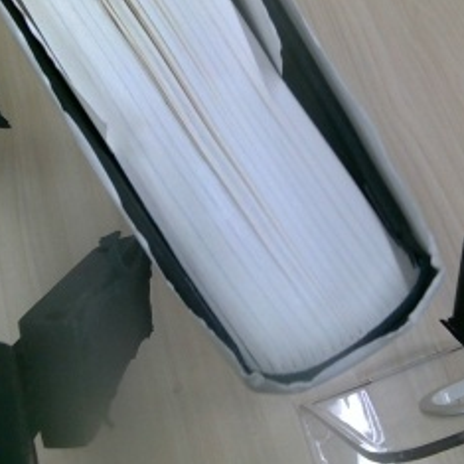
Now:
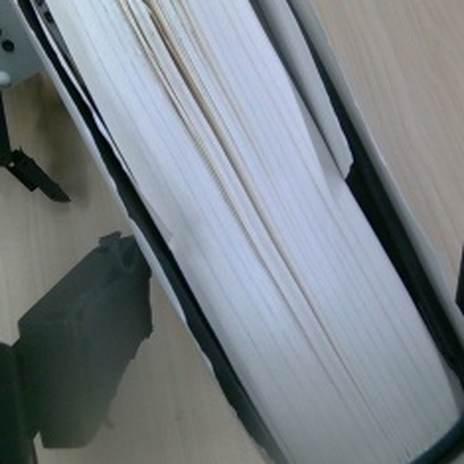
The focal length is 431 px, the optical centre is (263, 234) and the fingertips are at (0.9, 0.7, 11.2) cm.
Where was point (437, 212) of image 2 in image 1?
[425, 174]
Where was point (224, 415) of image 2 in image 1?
[222, 384]
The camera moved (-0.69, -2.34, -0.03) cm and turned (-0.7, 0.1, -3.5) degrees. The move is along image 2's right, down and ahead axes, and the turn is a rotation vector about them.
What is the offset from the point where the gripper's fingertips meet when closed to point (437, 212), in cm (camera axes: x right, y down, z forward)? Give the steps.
Match in image 1: (425, 174)
Lens distortion: small
Corrected for the turn = (425, 174) rotated by (0.7, -0.1, 3.5) degrees = (428, 179)
Disparity in y = 179 - 212 = -33 px
Pixels from centre = 179 - 234 = -55 px
Depth = (focal length · move down - pixels from centre · move ahead) / disparity = (431 · (-2.34) - (-55) · (-0.03)) / (-33) = (-1008.54 - 1.65) / (-33) = -1010.19 / (-33) = 30.6 cm
Right of the camera = (x - centre x) · depth / focal length = (437 - 263) · 30.6 / 431 = 12.4 cm
Down from the camera = (y - centre y) · depth / focal length = (212 - 234) · 30.6 / 431 = -1.6 cm
From the fingertips = (right, down, depth) - fingertips = (12.4, -1.6, 30.6) - (0.9, 0.7, 11.2) = (11.5, -2.3, 19.4) cm
Is that point where the fingertips would close? no
